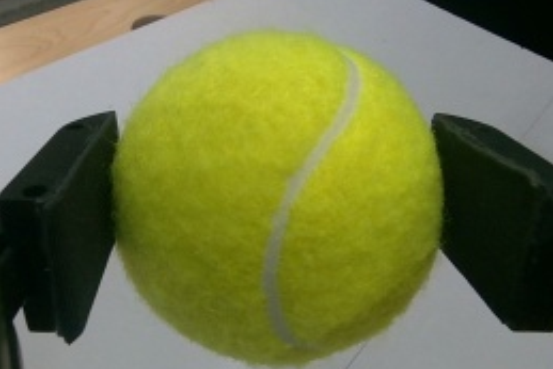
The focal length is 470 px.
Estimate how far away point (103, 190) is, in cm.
9.7
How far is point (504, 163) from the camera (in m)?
0.084
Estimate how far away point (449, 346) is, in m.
0.243
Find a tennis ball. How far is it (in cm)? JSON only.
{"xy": [276, 169], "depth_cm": 7.8}
